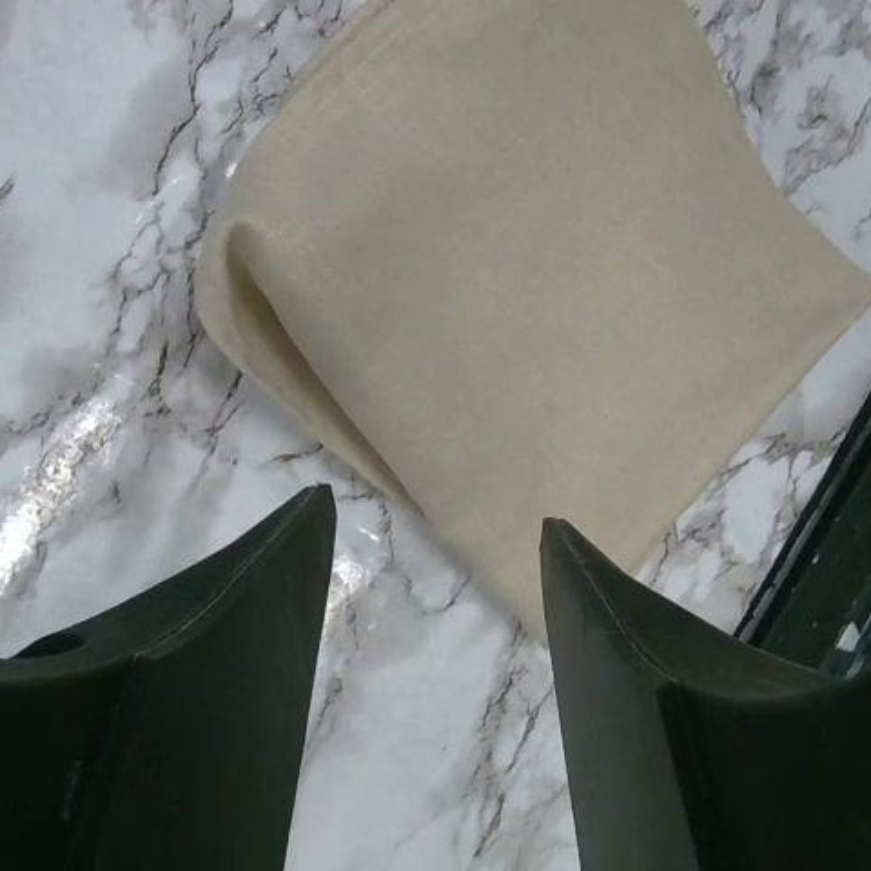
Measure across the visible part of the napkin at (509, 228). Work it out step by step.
True span ≈ 25.1 cm
Opposite edges: (318, 56), (744, 440)
Apparent span = sqrt((744 - 318)^2 + (440 - 56)^2) = 574 px
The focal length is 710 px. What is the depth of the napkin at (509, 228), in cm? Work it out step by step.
Distance from the camera = focal length * true span / apparent span = 710 * 25.1 / 574 = 31.0 cm
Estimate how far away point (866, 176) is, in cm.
38.2
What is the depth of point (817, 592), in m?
0.392
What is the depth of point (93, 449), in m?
0.259
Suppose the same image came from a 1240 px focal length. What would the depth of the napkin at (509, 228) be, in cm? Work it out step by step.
Distance from the camera = focal length * true span / apparent span = 1240 * 25.1 / 574 = 54.2 cm
